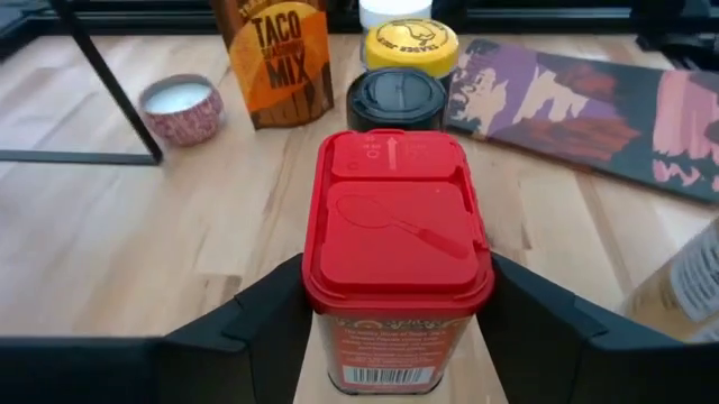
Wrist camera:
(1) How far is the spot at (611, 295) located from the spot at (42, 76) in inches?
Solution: 21.8 inches
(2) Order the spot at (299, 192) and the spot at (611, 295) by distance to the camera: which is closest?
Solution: the spot at (611, 295)
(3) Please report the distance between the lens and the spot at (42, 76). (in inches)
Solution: 15.2 inches
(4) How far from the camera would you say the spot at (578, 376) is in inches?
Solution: 2.4 inches
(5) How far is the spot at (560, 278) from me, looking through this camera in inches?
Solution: 8.4 inches
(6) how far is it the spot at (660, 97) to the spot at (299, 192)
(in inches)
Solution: 12.3 inches
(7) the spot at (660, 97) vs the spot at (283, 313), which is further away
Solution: the spot at (660, 97)
